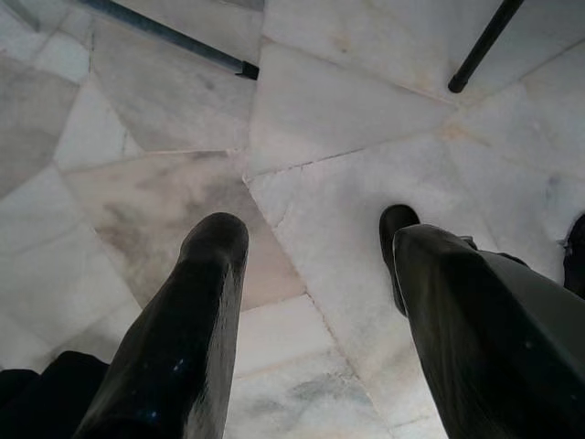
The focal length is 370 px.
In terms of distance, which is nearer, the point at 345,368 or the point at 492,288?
the point at 492,288

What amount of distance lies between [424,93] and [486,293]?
0.612m

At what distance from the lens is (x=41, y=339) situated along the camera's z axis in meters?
0.810

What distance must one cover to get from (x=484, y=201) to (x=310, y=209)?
11.49 inches

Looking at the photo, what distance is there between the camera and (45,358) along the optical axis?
81.5cm

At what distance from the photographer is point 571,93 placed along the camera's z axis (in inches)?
22.77

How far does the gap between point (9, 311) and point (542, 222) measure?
107.6 cm

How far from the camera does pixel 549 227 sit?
60.6 centimetres

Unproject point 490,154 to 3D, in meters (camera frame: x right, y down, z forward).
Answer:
(0.318, -0.109, 0.604)

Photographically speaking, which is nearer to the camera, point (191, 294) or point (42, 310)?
point (191, 294)

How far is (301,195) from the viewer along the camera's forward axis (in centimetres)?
65.4

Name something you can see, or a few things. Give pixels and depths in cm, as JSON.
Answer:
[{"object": "floor", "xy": [347, 119], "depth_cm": 62.9}]

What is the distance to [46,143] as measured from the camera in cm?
73.3

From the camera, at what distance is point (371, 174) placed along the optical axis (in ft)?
2.077

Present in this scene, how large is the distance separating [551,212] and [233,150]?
545mm

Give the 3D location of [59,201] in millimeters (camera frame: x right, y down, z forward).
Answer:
(-477, -39, 745)

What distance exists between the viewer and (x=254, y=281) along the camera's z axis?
686mm
